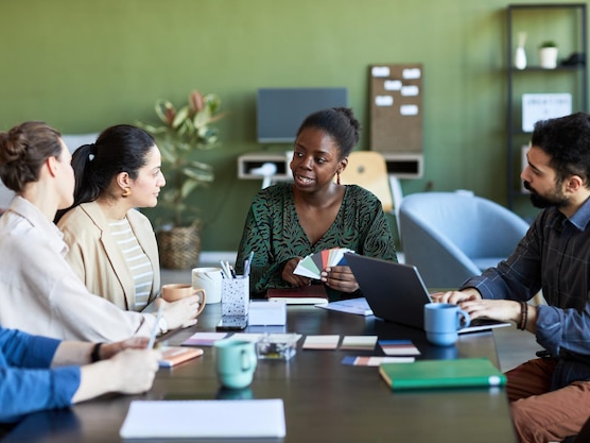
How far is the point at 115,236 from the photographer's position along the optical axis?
9.22ft

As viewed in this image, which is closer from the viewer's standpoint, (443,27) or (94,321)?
(94,321)

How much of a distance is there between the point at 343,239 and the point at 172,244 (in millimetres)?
4327

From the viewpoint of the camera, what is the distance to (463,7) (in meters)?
7.30

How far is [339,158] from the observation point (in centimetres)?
317

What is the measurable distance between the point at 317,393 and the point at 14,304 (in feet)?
2.52

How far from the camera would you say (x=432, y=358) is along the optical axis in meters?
1.98

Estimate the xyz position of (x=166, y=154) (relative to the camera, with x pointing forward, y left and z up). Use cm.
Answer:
(727, 104, 54)

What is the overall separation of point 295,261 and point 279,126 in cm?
451

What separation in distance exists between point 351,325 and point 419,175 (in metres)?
5.02

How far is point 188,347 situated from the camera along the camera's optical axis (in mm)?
2097

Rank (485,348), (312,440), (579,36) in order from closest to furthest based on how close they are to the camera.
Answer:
1. (312,440)
2. (485,348)
3. (579,36)

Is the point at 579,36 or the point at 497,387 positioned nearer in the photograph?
the point at 497,387

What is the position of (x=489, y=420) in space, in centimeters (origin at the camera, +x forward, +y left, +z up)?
(156, -34, -34)

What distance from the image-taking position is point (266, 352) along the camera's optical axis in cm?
201

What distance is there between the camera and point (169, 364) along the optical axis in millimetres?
1933

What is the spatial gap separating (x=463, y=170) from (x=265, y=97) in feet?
5.67

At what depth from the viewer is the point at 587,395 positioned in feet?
7.40

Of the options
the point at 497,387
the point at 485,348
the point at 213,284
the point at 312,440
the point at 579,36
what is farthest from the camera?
the point at 579,36

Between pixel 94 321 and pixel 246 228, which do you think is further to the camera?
pixel 246 228

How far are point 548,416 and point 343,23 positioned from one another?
5.61 m

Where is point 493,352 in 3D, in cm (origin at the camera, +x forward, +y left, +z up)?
(203, -45, -29)

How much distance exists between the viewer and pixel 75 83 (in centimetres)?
769
